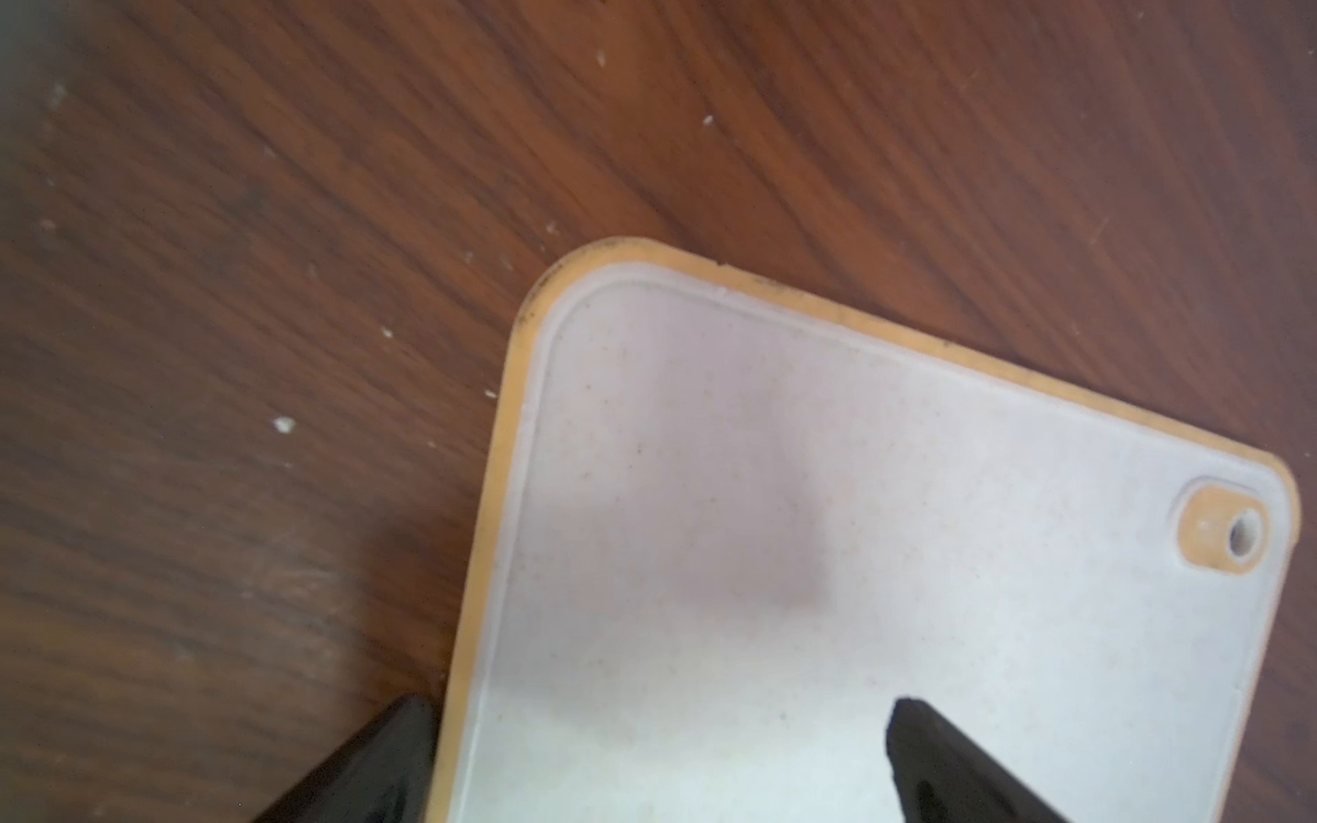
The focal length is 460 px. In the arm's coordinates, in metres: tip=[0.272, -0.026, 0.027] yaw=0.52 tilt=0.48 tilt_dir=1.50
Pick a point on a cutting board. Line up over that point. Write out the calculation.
Cutting board: at (807, 516)
Spot straight below the gripper: (645, 667)
Error right in the image ~ 0.040 m
Error up in the image ~ 0.030 m
Image right, in the arm's axes = (cos(yaw), sin(yaw)) = (cos(0.52), sin(0.52)) = (0.868, 0.497)
Image up, in the arm's axes = (-sin(yaw), cos(yaw)) = (-0.497, 0.868)
Move = error right * image right + error up * image up = 0.040 * (0.868, 0.497) + 0.030 * (-0.497, 0.868) = (0.020, 0.046) m
New position = tip + move = (0.272, -0.026) + (0.020, 0.046) = (0.292, 0.020) m
Length of the move = sqrt(0.020**2 + 0.046**2) = 0.050 m
Lined up before the move (within 0.02 m)? 0.050 >= 0.02, so no
